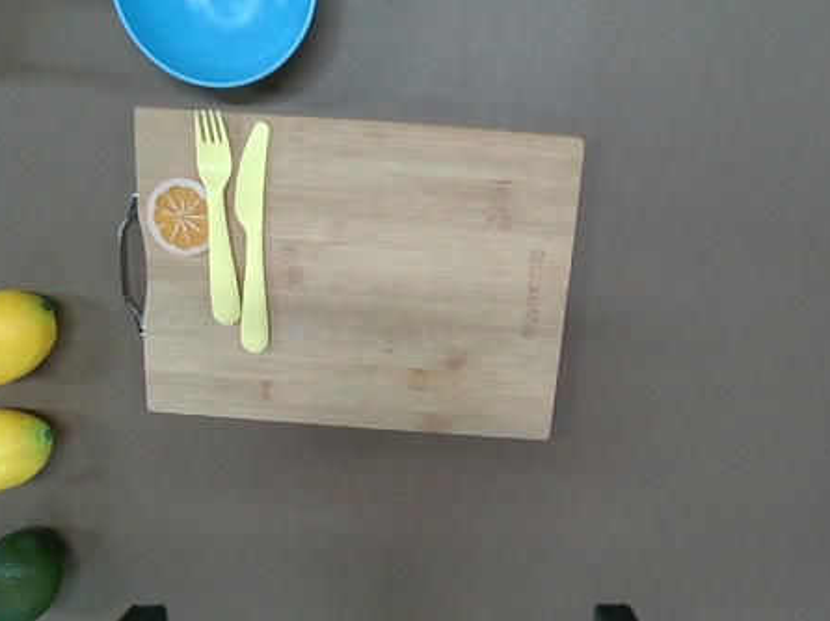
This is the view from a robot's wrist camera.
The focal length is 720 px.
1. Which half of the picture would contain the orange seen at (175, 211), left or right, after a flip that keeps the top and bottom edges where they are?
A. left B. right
B.
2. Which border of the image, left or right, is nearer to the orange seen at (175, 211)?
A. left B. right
A.
